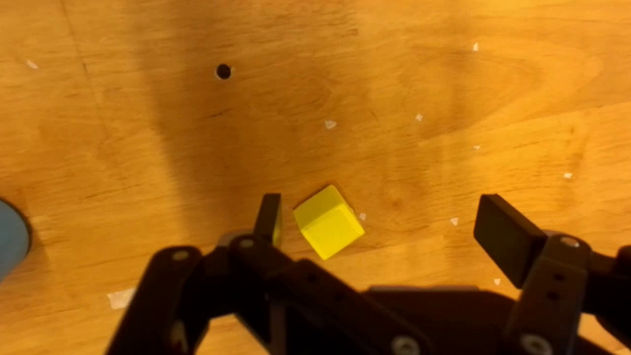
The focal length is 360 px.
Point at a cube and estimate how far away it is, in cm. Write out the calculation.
Pixel: (330, 225)
Endpoints: (310, 197), (344, 247)
Size in pixels = sqrt((344 - 310)**2 + (247 - 197)**2) = 60 px
Real size ~ 4.1 cm
Depth = focal length * real size / size in pixels = 360 * 4.1 / 60 = 24.6 cm
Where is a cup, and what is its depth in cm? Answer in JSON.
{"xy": [10, 239], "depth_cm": 22.4}
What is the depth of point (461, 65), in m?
0.247
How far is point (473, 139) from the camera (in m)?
0.261
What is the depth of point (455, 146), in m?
0.260
